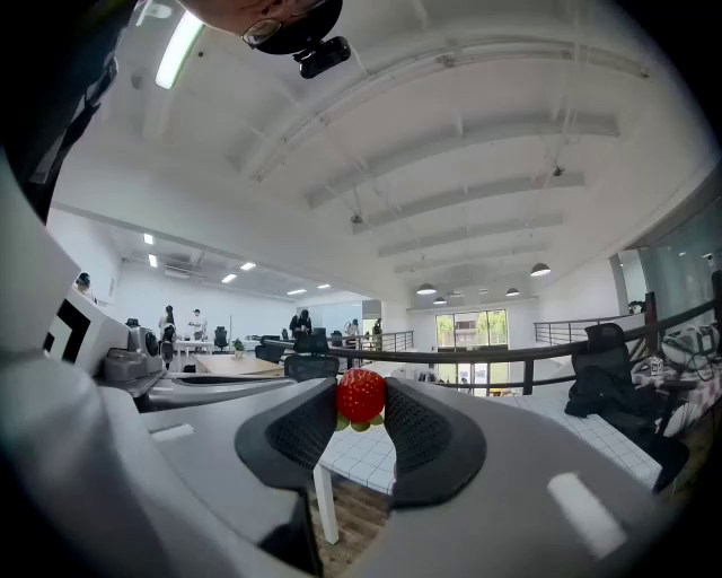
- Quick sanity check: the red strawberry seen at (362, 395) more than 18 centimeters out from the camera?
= no
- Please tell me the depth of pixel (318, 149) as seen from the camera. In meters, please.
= 1.972
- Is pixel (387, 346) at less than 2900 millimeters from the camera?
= no
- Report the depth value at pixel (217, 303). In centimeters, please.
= 539.3
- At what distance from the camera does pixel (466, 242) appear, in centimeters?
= 443.5
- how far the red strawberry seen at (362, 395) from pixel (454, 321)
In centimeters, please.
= 714.0
